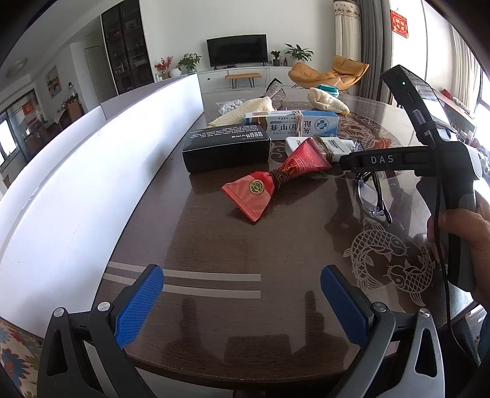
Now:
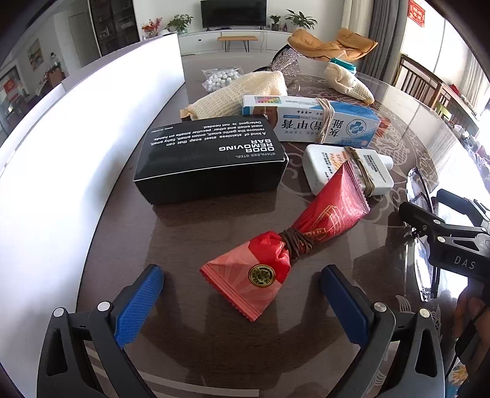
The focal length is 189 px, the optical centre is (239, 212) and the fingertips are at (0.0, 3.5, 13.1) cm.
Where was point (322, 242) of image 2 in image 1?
[294, 177]
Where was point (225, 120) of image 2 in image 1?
[235, 126]
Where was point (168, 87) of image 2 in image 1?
[193, 113]
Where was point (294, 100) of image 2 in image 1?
[276, 112]
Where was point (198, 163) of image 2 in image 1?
[220, 142]
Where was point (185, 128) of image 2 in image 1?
[211, 130]
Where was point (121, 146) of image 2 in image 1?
[165, 144]
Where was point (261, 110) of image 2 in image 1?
[256, 120]
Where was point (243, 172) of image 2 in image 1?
[245, 149]
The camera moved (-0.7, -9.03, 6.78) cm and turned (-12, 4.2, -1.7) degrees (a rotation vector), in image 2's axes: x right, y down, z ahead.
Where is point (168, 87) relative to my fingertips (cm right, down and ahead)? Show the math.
In image 1: (193, 113)
Lens distortion: too large to triangulate
Depth by eye ≈ 21.5 cm
Right of the camera ≈ -10.3 cm
Down from the camera ≈ -18.2 cm
Offset = (right, down, depth) - fingertips = (-10.3, -18.2, 21.5) - (0.0, 3.5, 13.1) = (-10.3, -21.7, 8.4) cm
Between the fingers? no
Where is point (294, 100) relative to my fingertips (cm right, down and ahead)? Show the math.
In image 1: (276, 112)
Lens distortion: large, but it mostly cancels out here
Without the rotation = (276, 112) rotated by (12, -4.2, 1.7) degrees = (270, 57)
Parallax in y = 57 - 100 = -43 px
Pixels from centre = 57 - 212 = -155 px
Depth = (focal length * move down - pixels from centre * move ahead) / parallax = (189 * (-9.03) - (-155) * 6.78) / (-43) = (-1706.67 - (-1050.9)) / (-43) = -655.77 / (-43) = 15.3 cm
Right of the camera ≈ 5.2 cm
Down from the camera ≈ -10.8 cm
Offset = (right, down, depth) - fingertips = (5.2, -10.8, 15.3) - (0.0, 3.5, 13.1) = (5.2, -14.3, 2.2) cm
Between the fingers? no
